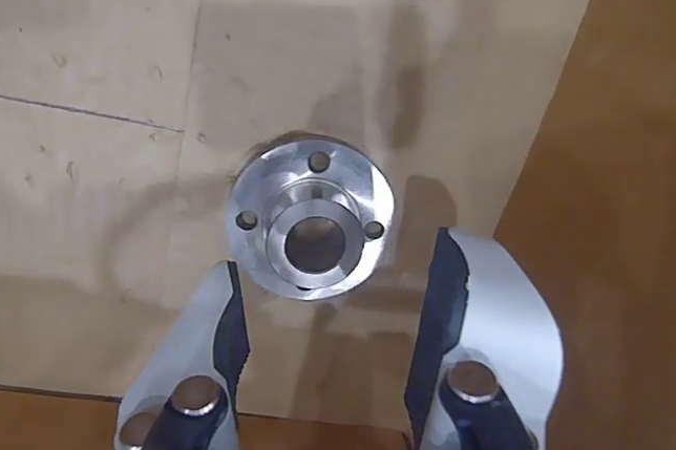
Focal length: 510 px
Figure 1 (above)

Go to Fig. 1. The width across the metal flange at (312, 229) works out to 0.055 m.
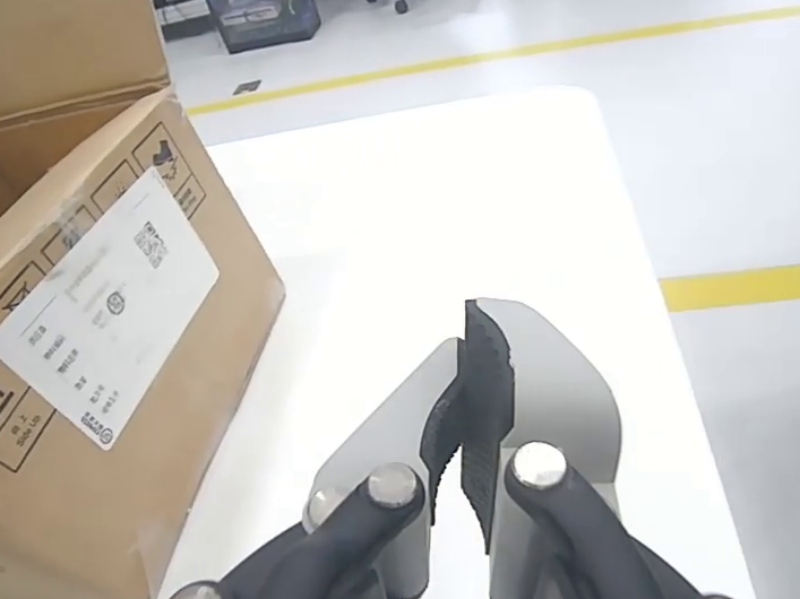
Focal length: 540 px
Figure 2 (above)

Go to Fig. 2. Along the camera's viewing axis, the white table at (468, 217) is 0.438 m out.
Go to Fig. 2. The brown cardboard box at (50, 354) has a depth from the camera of 0.220 m.
